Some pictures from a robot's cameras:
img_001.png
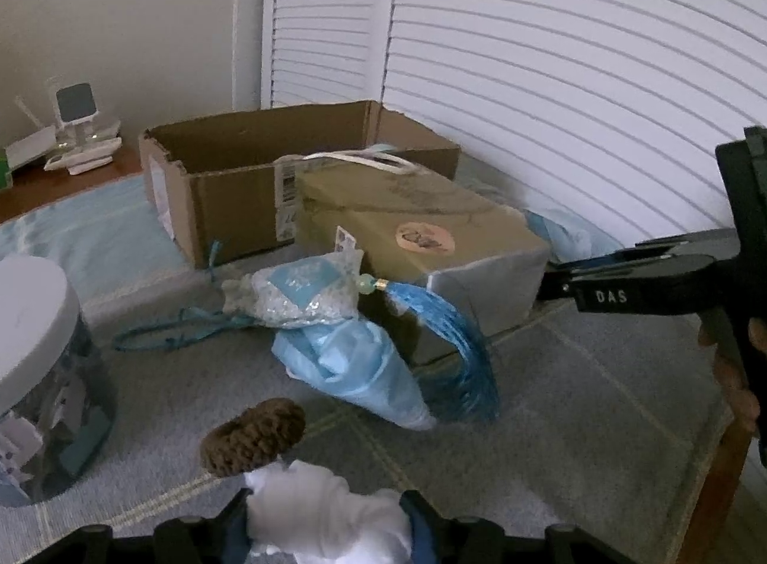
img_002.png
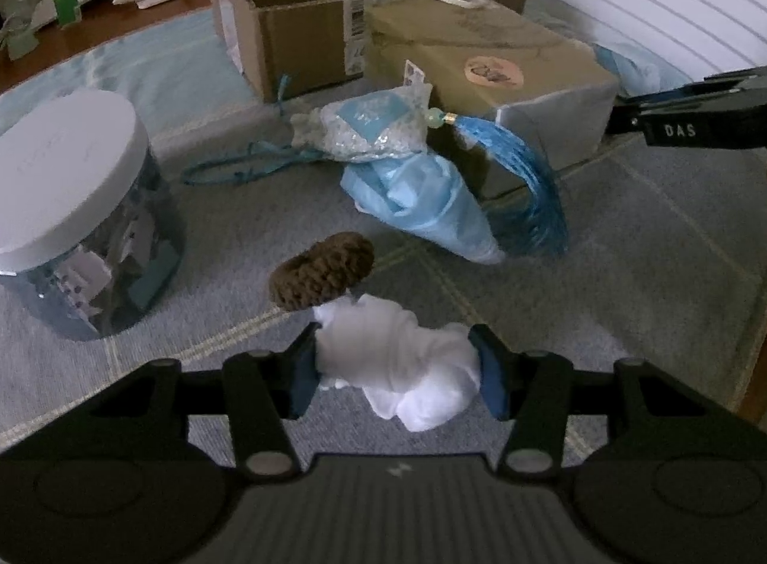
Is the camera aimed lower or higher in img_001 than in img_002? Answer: higher
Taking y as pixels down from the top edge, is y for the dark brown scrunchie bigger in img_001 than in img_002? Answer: yes
